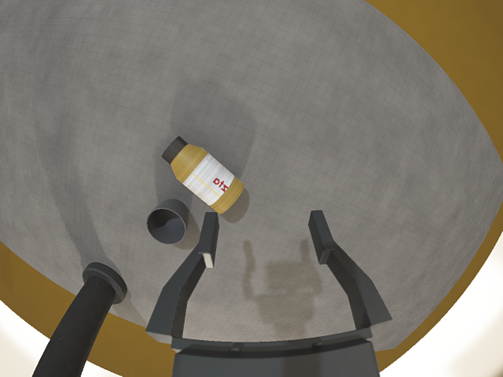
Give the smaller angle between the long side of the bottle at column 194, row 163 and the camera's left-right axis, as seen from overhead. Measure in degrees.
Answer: 44 degrees
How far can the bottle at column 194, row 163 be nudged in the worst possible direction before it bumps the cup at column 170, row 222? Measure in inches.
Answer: 1.1 in
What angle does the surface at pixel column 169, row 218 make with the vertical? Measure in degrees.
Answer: 90 degrees
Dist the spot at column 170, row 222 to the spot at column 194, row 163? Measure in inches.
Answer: 4.1 in
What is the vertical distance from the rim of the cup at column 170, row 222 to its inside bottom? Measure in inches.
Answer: 1.3 in
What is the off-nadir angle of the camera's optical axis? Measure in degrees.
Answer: 20 degrees
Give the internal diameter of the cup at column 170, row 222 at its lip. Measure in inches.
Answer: 1.8 in
